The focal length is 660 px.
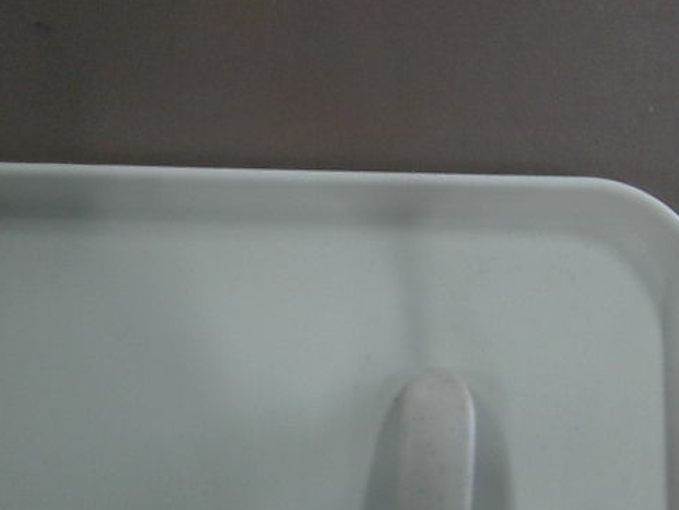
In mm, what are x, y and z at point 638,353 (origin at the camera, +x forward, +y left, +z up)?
(167, -77, -25)

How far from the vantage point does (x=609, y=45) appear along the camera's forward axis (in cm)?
18.0

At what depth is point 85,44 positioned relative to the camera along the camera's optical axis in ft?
0.580

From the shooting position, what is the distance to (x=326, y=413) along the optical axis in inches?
6.44

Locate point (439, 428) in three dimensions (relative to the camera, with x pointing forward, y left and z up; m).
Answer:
(0.162, -0.025, -0.043)

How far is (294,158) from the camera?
17.4 cm

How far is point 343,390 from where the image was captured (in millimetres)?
164

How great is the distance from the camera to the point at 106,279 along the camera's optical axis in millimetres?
167

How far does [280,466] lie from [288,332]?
1.30 inches

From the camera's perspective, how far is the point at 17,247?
168mm

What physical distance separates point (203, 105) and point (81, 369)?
0.074 metres

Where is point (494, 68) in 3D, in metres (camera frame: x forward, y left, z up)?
(0.178, -0.042, 0.051)

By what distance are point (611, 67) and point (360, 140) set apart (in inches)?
2.85

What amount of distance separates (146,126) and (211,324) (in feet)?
0.180

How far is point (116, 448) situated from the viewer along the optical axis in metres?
0.161

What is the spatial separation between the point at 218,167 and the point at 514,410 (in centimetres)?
9.9

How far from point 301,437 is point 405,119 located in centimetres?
8.7

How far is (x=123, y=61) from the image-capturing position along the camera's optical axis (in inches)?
6.95
